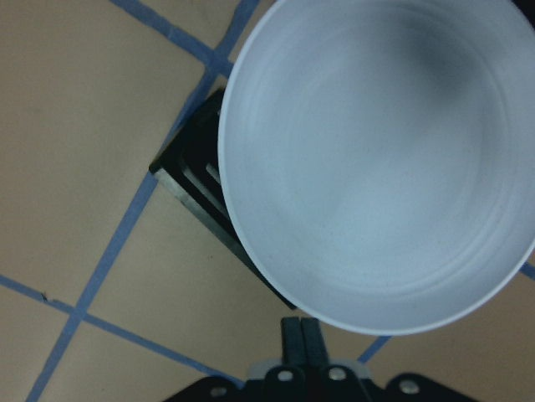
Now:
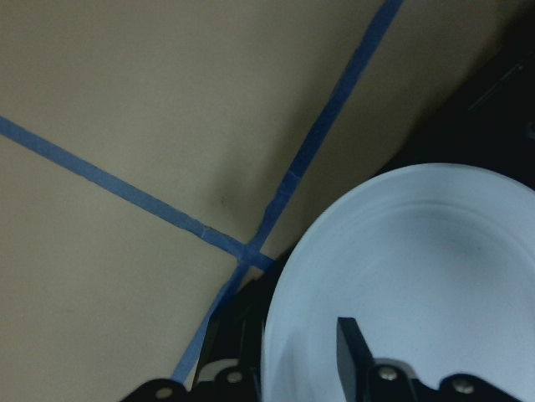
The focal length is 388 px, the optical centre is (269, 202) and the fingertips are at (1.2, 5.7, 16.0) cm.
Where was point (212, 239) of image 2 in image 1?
[180, 41]
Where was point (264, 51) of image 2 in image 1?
out of view
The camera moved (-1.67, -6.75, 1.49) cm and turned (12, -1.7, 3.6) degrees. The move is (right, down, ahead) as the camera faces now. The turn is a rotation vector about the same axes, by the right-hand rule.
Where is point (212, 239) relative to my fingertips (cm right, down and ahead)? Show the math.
Same point in image 1: (180, 41)
Lens distortion: small
Without the rotation = (180, 41) rotated by (-12, 1.7, -3.6) degrees = (190, 136)
Disparity in y = 136 − 239 = -103 px
Pixels from centre = 136 − 202 = -66 px
Depth = (focal length × move down − pixels from centre × move ahead) / disparity = (388 × (-6.75) − (-66) × 1.49) / (-103) = (-2619 − (-98.34)) / (-103) = -2520.66 / (-103) = 24.5 cm
Right of the camera = (x − centre x) × depth / focal length = (212 − 269) × 24.5 / 388 = -3.6 cm
Down from the camera = (y − centre y) × depth / focal length = (239 − 202) × 24.5 / 388 = 2.3 cm
From the fingertips = (right, down, depth) − fingertips = (-3.6, 2.3, 24.5) − (1.2, 5.7, 16.0) = (-4.8, -3.4, 8.5) cm
If I closed now, would that point be between the fingertips? no
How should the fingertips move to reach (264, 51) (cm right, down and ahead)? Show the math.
Same point in image 1: out of view, so can't triangulate
Depth by eye ≈ 21.9 cm
Right of the camera = (x − centre x) × depth / focal length = (264 − 269) × 21.9 / 388 = -0.3 cm
Down from the camera = (y − centre y) × depth / focal length = (51 − 202) × 21.9 / 388 = -8.5 cm
From the fingertips = (right, down, depth) − fingertips = (-0.3, -8.5, 21.9) − (1.2, 5.7, 16.0) = (-1.5, -14.2, 5.9) cm
If I closed now, would that point be between the fingertips? no
